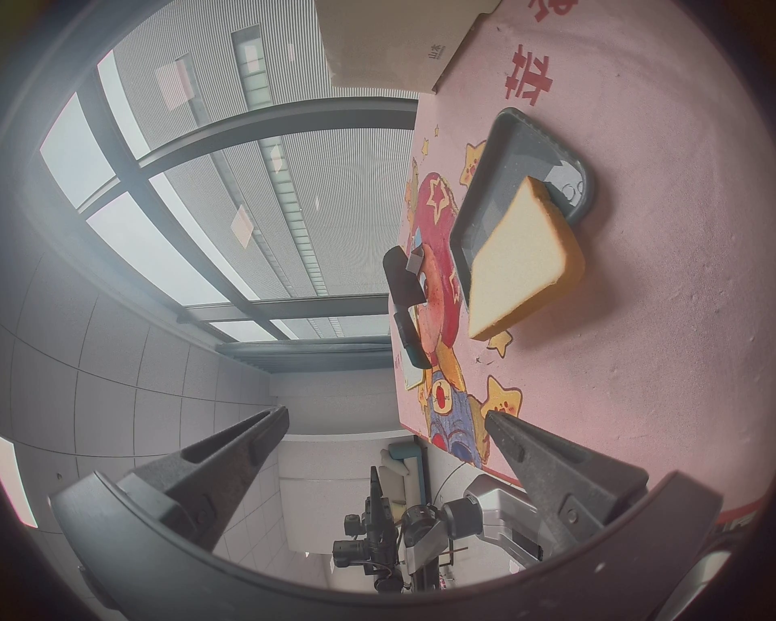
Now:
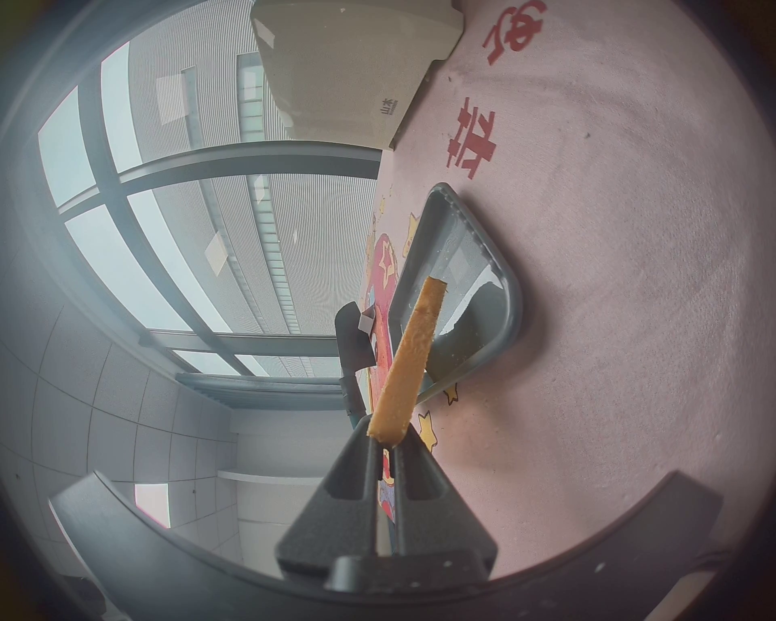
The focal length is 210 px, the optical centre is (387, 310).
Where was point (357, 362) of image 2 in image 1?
[408, 299]
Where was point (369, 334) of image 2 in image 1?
[417, 273]
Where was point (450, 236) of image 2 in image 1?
[517, 151]
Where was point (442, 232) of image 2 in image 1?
[508, 149]
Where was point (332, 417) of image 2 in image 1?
[365, 376]
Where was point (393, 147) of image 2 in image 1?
[436, 90]
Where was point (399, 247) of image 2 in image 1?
[455, 178]
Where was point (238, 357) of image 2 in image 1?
[273, 322]
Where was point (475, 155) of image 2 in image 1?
[534, 88]
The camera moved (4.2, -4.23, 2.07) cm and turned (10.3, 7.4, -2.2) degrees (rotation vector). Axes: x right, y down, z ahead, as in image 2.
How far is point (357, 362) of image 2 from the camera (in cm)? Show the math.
Same point in image 1: (408, 299)
Lens distortion: small
Corrected for the turn = (408, 299) rotated by (-10.3, -7.4, 2.2) degrees = (380, 337)
Shift in y = 337 - 362 = -25 px
Pixels from centre = 337 - 310 = 27 px
Depth = (focal length * move down - pixels from centre * move ahead) / shift = (210 * (-4.23) - 27 * 2.07) / (-25) = (-888.3 - 55.89) / (-25) = -944.19 / (-25) = 37.8 cm
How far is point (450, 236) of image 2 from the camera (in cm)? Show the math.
Same point in image 1: (517, 151)
Lens distortion: too large to triangulate
Depth by eye: about 12.1 cm
